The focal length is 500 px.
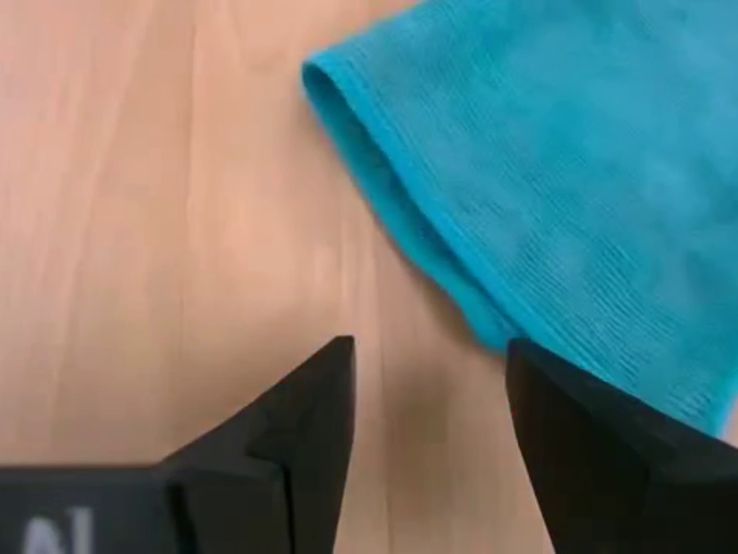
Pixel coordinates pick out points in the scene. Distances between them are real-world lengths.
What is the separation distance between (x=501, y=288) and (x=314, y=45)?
0.284 feet

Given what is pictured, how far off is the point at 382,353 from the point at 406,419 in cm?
1.8

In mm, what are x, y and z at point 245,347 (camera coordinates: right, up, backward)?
(-30, -17, -122)

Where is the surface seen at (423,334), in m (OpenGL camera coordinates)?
(0.015, -0.015, -0.132)

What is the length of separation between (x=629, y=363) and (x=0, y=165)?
0.17 metres

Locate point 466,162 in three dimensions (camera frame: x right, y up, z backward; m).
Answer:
(0.028, 0.033, -0.139)

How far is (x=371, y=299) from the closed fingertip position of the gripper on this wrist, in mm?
30

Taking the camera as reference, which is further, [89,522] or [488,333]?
[488,333]

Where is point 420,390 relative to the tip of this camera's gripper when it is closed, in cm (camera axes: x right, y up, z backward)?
(-0.3, -1.1, -2.0)

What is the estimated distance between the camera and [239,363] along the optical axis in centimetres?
12.1

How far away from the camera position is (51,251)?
0.385 feet

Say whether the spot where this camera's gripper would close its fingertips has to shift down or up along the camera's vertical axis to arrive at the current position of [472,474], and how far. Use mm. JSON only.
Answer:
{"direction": "down", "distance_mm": 32}

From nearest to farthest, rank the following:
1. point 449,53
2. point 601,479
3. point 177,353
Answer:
point 601,479 → point 177,353 → point 449,53

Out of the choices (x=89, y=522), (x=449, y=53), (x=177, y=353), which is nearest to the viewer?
(x=89, y=522)

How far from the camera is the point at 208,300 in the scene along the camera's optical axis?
4.81 inches

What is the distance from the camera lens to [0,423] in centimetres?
10.9

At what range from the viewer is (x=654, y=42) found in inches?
6.43

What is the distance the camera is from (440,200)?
0.441 feet

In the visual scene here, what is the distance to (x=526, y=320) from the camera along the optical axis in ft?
0.43

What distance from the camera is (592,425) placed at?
65 mm

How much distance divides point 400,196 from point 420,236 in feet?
0.04

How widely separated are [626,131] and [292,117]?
4.09 inches

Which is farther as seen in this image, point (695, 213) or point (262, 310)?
point (695, 213)

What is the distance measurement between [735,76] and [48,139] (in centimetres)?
21.4

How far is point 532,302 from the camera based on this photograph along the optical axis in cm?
13.3

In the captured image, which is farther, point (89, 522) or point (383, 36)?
point (383, 36)

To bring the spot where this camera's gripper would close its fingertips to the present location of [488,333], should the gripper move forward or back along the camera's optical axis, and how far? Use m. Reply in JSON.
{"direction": "forward", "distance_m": 0.022}
